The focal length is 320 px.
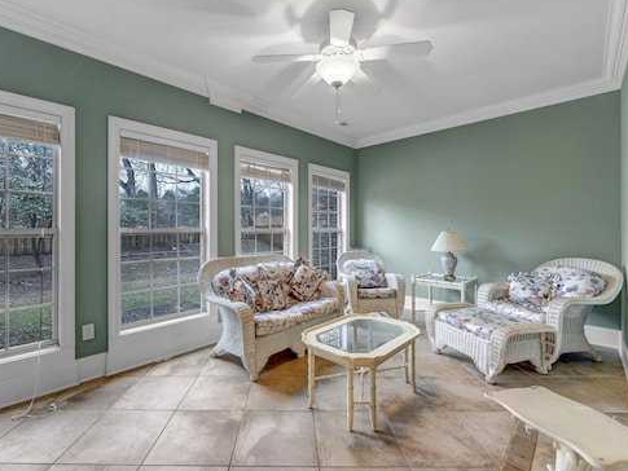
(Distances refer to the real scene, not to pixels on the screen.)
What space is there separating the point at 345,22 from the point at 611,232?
11.1 ft

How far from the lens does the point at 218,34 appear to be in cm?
233

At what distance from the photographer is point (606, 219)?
3.42 m

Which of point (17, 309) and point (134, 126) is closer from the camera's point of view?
point (17, 309)

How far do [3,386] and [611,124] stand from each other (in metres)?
5.67

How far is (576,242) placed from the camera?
11.7 ft

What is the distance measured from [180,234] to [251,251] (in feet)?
3.10

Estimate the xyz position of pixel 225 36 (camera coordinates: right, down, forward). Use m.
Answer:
(-0.69, -1.54, 2.36)

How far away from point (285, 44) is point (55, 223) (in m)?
2.27

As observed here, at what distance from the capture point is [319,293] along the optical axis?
347 cm

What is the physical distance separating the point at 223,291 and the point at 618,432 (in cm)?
244

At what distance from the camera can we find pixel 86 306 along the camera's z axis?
2428mm

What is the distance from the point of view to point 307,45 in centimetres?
251

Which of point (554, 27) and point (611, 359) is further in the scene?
point (611, 359)

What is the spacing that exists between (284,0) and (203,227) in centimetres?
216

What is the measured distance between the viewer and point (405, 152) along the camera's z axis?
4780 millimetres

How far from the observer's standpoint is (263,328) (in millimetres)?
2622

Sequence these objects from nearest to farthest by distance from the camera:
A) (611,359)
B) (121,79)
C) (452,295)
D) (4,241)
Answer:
(4,241) → (121,79) → (611,359) → (452,295)

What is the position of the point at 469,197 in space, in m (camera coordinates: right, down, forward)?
(1.97, -0.50, 4.23)

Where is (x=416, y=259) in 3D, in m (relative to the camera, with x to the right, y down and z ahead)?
(1.44, 0.34, 4.69)

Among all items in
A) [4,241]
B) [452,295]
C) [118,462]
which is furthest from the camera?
[452,295]

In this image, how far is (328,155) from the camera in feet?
15.7
